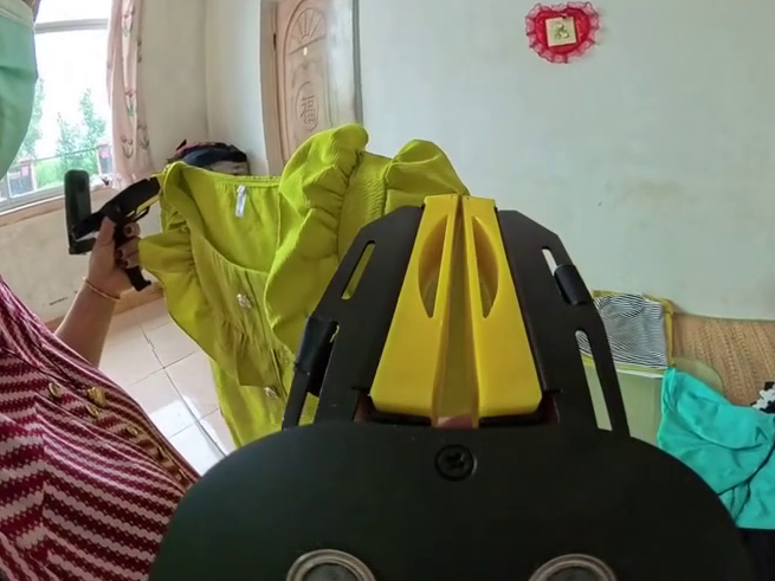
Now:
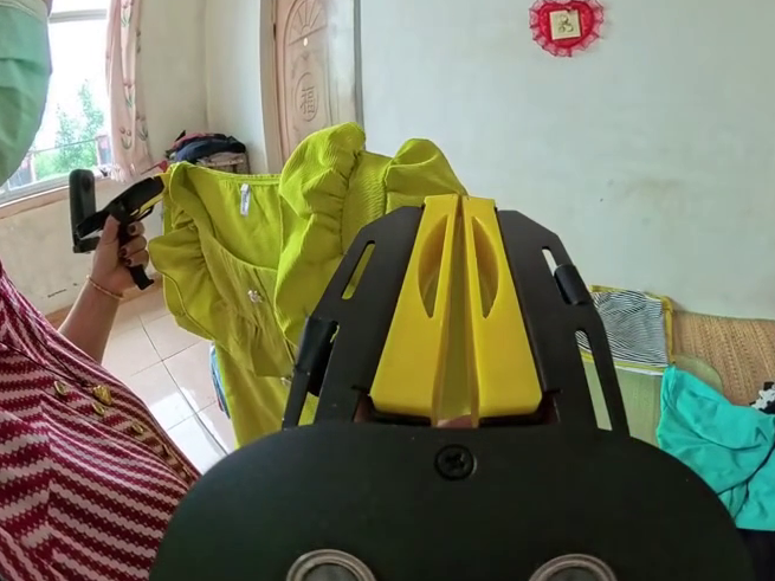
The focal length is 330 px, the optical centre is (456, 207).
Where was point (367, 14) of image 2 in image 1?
[365, 24]
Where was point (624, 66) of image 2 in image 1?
[619, 72]
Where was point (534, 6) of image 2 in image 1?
[530, 14]
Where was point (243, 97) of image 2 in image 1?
[243, 106]
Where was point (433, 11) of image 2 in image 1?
[431, 20]
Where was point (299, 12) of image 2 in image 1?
[299, 22]
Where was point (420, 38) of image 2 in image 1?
[418, 47]
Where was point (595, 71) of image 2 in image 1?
[591, 76]
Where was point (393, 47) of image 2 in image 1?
[391, 56]
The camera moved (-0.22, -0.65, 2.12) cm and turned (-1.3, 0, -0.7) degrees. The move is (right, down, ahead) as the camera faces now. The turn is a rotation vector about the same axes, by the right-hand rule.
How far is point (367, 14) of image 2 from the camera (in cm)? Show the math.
Same point in image 1: (365, 24)
Lens distortion: too large to triangulate
Estimated depth ≈ 219.7 cm
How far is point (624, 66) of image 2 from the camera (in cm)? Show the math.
Same point in image 1: (619, 72)
Lens distortion: too large to triangulate
Estimated depth ≈ 156.7 cm
